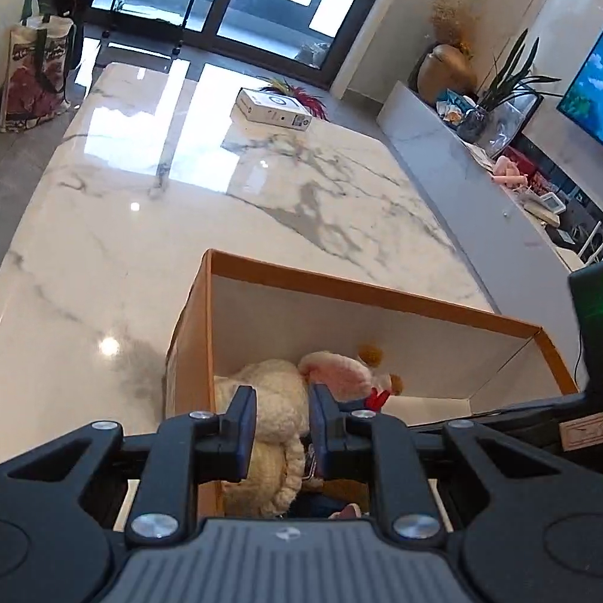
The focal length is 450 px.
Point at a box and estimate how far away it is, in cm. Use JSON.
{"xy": [259, 107], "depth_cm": 70.0}
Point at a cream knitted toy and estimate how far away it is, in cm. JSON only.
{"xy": [276, 466], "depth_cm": 22.3}
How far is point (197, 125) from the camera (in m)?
0.620
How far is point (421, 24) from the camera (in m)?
2.273
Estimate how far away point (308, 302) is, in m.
0.283
